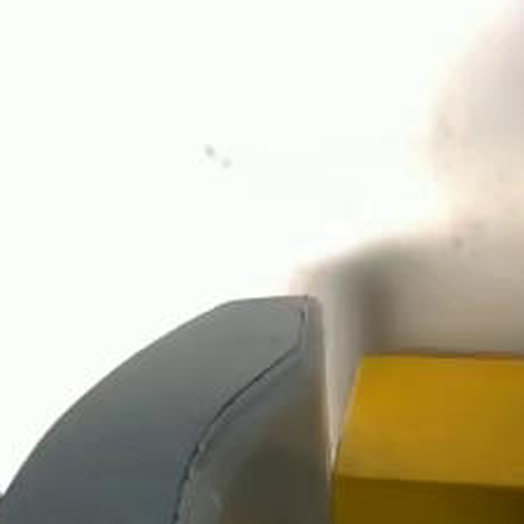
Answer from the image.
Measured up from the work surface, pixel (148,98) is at 0.0 inches.
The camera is 6.1 inches above the work surface.
